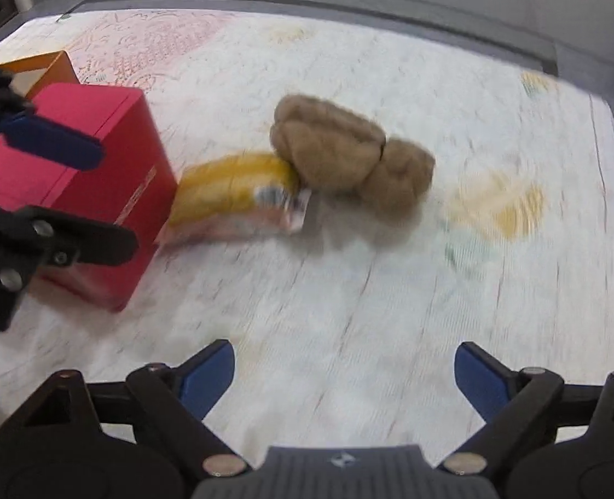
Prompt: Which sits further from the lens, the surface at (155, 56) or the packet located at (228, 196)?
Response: the surface at (155, 56)

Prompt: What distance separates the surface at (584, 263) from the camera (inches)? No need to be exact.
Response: ~11 in

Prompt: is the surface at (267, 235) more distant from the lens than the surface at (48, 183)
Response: yes

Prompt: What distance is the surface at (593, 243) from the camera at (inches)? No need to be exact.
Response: ~11 in

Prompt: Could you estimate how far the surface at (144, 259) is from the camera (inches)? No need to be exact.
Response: ~12 in

